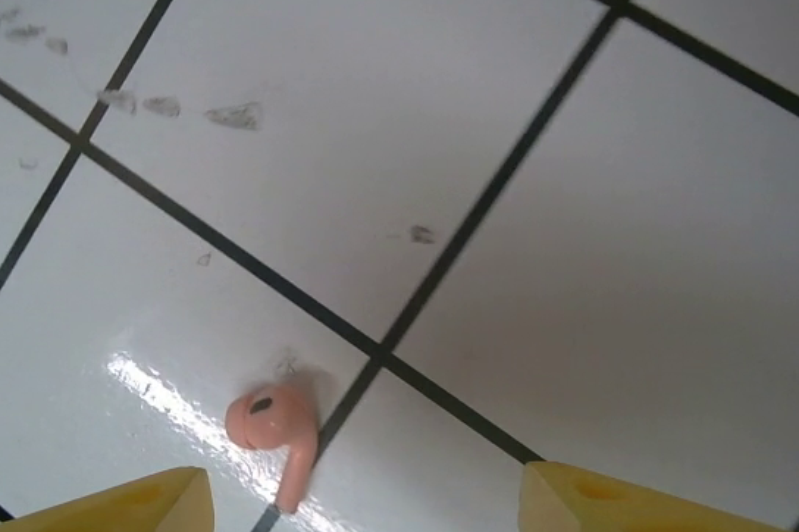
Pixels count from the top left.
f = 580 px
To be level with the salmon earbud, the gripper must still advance 0.04 metres.
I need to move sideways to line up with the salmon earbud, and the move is 0.02 metres left.
